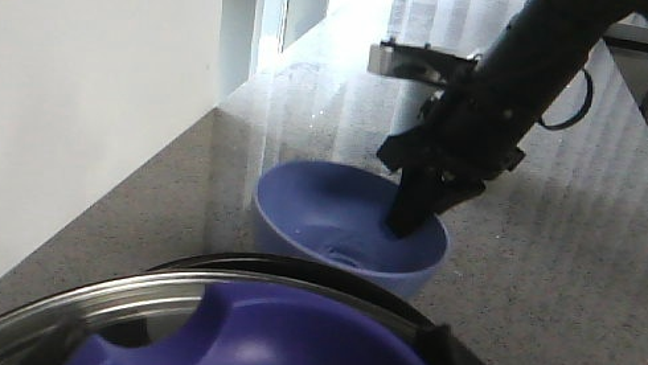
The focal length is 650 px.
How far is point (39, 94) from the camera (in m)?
0.486
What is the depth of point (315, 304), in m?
0.105
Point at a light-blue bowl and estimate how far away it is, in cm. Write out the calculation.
Position in the image: (322, 210)
Edges: (255, 191), (444, 254)
Apparent size = √((444 - 255)² + (254 - 191)²) = 199 px
True size ≈ 15.1 cm
Depth = focal length × true size / apparent size = 650 × 15.1 / 199 = 49.3 cm
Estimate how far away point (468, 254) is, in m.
0.612
